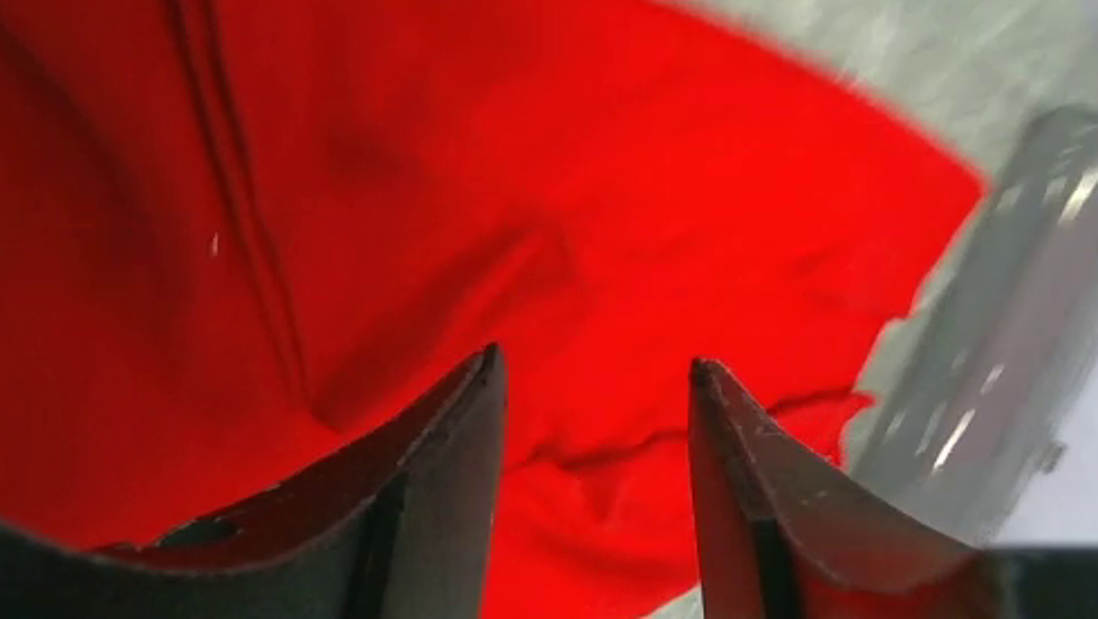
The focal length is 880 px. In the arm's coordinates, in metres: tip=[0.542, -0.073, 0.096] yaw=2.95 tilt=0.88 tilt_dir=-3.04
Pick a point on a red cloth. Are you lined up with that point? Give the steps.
Red cloth: at (283, 135)
Where the gripper would land if lowered straight down: (362, 223)
Gap right in the image ≈ -0.012 m
Gap up in the image ≈ 0.026 m
Image right, in the arm's axes = (cos(yaw), sin(yaw)) = (cos(2.95), sin(2.95)) = (-0.982, 0.190)
Image up, in the arm's axes = (-sin(yaw), cos(yaw)) = (-0.190, -0.982)
Move = gap right · image right + gap up · image up = -0.012 · (-0.982, 0.190) + 0.026 · (-0.190, -0.982) = (0.007, -0.028) m
New position = tip + move = (0.542, -0.073) + (0.007, -0.028) = (0.549, -0.101) m
Distance to move = √(0.007² + (-0.028)²) = 0.029 m
Lined up (within 0.02 m)? 0.029 ≥ 0.02, so no
